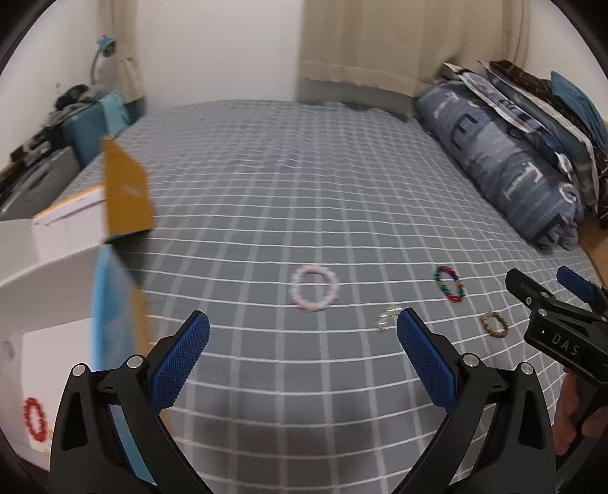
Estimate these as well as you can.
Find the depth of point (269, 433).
181 mm
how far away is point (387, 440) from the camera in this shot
174 mm
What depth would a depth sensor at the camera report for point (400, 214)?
468 mm
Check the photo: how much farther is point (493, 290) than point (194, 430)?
145 mm
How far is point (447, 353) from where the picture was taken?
69 mm
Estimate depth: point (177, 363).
74 mm
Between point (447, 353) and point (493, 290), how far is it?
385 mm
